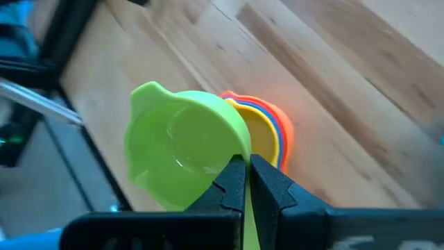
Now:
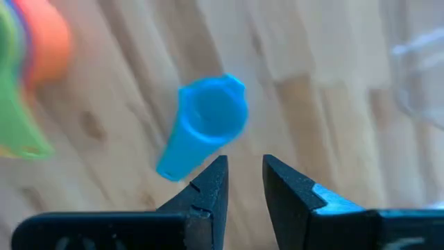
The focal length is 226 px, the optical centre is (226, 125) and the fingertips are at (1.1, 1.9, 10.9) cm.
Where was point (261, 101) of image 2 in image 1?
out of view
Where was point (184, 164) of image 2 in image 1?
out of view
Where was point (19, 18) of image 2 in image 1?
[275, 122]
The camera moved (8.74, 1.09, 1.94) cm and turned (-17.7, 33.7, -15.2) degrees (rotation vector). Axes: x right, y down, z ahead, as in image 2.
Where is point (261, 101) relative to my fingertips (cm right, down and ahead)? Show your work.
Match in image 1: out of view, so can't triangulate
Estimated depth ≈ 23.9 cm
Right of the camera = (x − centre x) × depth ÷ focal length = (261 − 226) × 23.9 ÷ 226 = 3.7 cm
Down from the camera = (y − centre y) × depth ÷ focal length = (101 − 125) × 23.9 ÷ 226 = -2.5 cm
From the fingertips = (right, down, depth) − fingertips = (3.7, -2.5, 23.9) − (1.1, 1.9, 10.9) = (2.6, -4.4, 13.0) cm
Between the fingers? no
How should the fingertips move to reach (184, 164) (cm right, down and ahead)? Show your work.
Match in image 1: out of view, so can't triangulate
Estimated depth ≈ 23.5 cm
Right of the camera = (x − centre x) × depth ÷ focal length = (184 − 226) × 23.5 ÷ 226 = -4.4 cm
Down from the camera = (y − centre y) × depth ÷ focal length = (164 − 125) × 23.5 ÷ 226 = 4.1 cm
From the fingertips = (right, down, depth) − fingertips = (-4.4, 4.1, 23.5) − (1.1, 1.9, 10.9) = (-5.5, 2.2, 12.6) cm
Between the fingers? no
